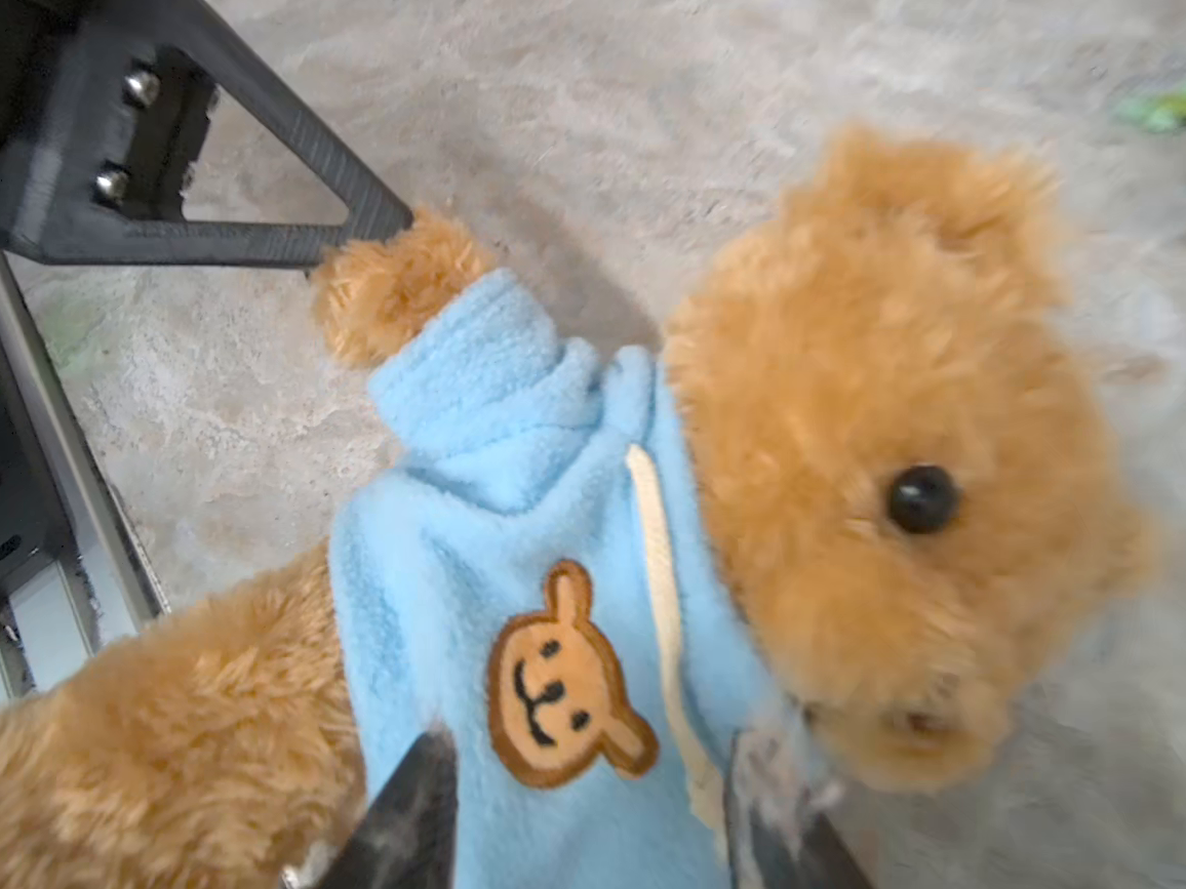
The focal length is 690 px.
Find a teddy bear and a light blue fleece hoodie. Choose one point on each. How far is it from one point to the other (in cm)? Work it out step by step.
Teddy bear: pixel (816, 519), depth: about 13.3 cm
Light blue fleece hoodie: pixel (590, 856), depth: about 12.6 cm
Gap in the image plane: about 7.1 cm
Depth gap = 13.3 - 12.6 = 0.7 cm
Straight-line distance = sqrt(gap in the image plane^2 + depth gap^2) = sqrt(7.1^2 + 0.7^2) = 7.1 cm
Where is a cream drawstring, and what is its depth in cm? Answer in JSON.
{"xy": [645, 485], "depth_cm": 14.7}
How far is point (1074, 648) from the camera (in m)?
0.210
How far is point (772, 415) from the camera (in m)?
0.142
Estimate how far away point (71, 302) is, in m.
0.336
